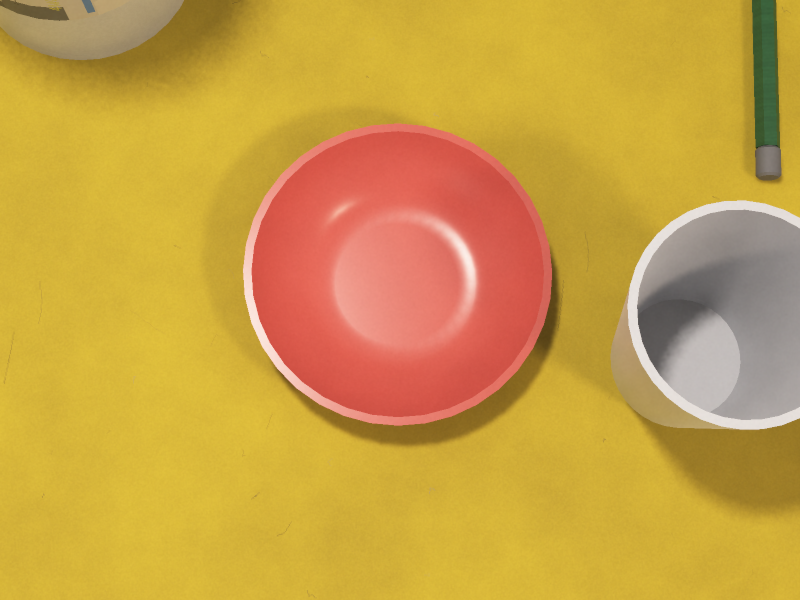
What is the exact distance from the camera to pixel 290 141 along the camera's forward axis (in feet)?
1.829

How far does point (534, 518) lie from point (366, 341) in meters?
0.090

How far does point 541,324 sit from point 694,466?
0.265 feet

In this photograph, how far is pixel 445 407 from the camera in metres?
0.515

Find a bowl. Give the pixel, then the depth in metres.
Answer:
(397, 274), 0.544 metres

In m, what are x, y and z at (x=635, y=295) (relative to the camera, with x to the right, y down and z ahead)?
(0.074, -0.001, 0.453)

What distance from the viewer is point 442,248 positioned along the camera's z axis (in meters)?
0.547

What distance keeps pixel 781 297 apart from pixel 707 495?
0.277ft

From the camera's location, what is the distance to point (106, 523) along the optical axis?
0.527 meters

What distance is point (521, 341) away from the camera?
522mm

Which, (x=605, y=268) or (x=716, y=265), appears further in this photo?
(x=605, y=268)

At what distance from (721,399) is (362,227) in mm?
149

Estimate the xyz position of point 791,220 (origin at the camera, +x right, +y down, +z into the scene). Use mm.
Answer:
(124, -25, 459)

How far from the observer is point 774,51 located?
1.841ft

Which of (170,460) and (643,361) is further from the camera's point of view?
(170,460)

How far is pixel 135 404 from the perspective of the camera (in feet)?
1.758

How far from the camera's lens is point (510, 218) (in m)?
0.537

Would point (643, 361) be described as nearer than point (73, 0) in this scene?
Yes
